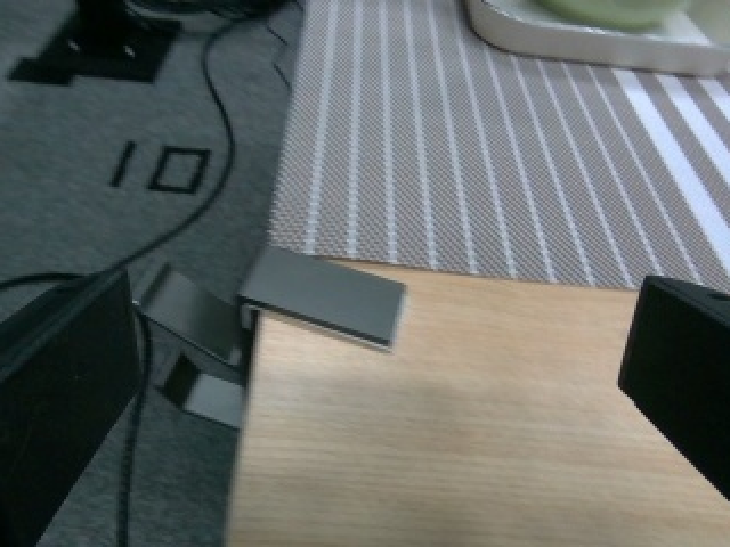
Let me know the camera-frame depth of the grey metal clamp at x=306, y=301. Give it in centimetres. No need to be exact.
14

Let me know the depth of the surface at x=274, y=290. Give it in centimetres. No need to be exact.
14

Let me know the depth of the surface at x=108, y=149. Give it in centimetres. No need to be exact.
104

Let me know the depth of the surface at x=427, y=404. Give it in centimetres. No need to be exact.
13

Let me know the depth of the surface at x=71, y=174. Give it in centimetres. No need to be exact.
98

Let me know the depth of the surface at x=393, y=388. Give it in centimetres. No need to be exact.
13

